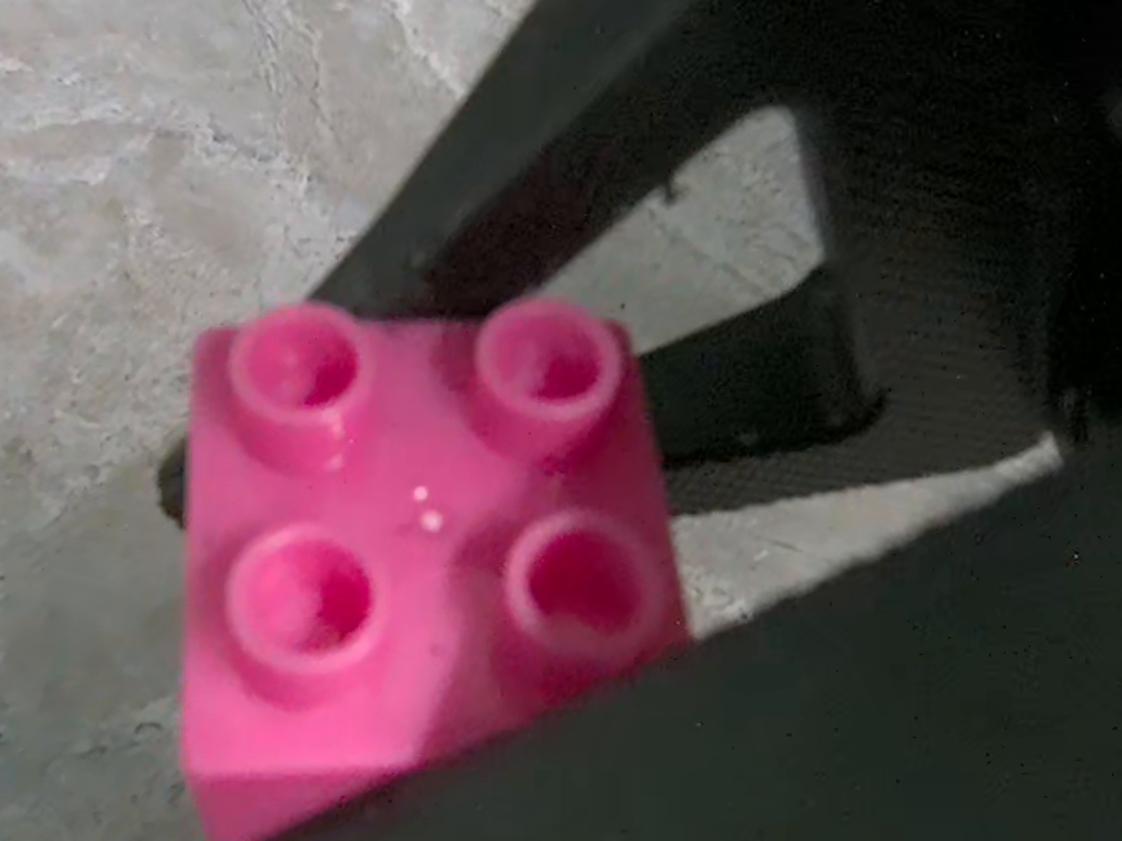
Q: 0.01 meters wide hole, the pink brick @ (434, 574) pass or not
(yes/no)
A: no
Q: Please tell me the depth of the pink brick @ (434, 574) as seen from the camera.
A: 6.8 centimeters
